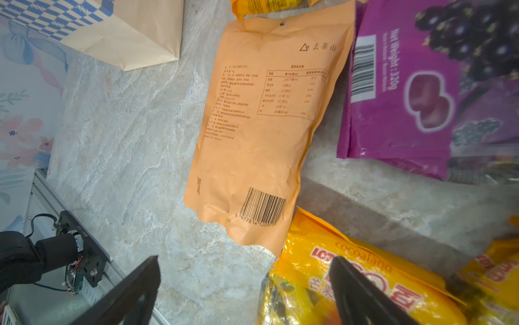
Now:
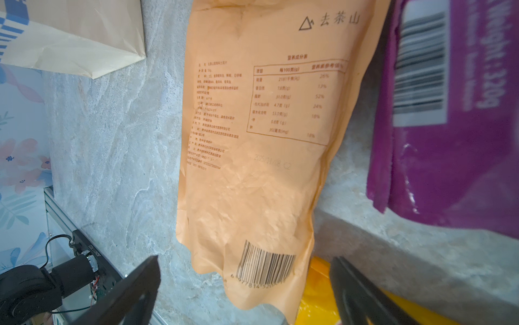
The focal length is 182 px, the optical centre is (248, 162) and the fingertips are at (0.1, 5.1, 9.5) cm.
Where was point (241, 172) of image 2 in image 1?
[250, 141]
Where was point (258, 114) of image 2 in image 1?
[266, 102]
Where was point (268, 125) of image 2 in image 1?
[273, 109]
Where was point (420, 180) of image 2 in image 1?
[364, 132]
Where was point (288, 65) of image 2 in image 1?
[291, 71]
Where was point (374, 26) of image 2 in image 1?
[344, 53]
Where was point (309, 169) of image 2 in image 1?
[300, 134]
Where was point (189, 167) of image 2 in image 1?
[206, 139]
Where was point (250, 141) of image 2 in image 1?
[259, 120]
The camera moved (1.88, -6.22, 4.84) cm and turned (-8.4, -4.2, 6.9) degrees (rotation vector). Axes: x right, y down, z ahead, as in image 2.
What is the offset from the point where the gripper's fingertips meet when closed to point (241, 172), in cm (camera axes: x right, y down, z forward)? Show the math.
Match in image 1: (250, 141)
Lens distortion: small
Corrected for the turn = (250, 141) rotated by (8.4, 4.2, -6.9) degrees = (259, 112)
Shift in y = 112 − 172 = -60 px
Pixels from centre = 112 − 162 = -50 px
Depth = (focal length × move down − pixels from centre × move ahead) ÷ shift = (182 × (-6.22) − (-50) × 4.84) ÷ (-60) = (-1132.04 − (-242)) ÷ (-60) = -890.04 ÷ (-60) = 14.8 cm
Right of the camera = (x − centre x) × depth ÷ focal length = (241 − 248) × 14.8 ÷ 182 = -0.6 cm
Down from the camera = (y − centre y) × depth ÷ focal length = (172 − 162) × 14.8 ÷ 182 = 0.8 cm
From the fingertips = (right, down, depth) − fingertips = (-0.6, 0.8, 14.8) − (0.1, 5.1, 9.5) = (-0.7, -4.3, 5.3) cm
Would the fingertips close on that exact spot? no
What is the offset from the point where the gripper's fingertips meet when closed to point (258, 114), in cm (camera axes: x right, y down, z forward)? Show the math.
Match in image 1: (266, 102)
Lens distortion: small
Corrected for the turn = (266, 102) rotated by (8.4, 4.2, -6.9) degrees = (272, 67)
Shift in y = 67 − 114 = -47 px
Pixels from centre = 67 − 162 = -95 px
Depth = (focal length × move down − pixels from centre × move ahead) ÷ shift = (182 × (-6.22) − (-95) × 4.84) ÷ (-47) = (-1132.04 − (-459.8)) ÷ (-47) = -672.24 ÷ (-47) = 14.3 cm
Right of the camera ≈ 0.8 cm
Down from the camera ≈ -3.5 cm
From the fingertips = (right, down, depth) − fingertips = (0.8, -3.5, 14.3) − (0.1, 5.1, 9.5) = (0.7, -8.6, 4.8) cm
Would the fingertips close on that exact spot? no
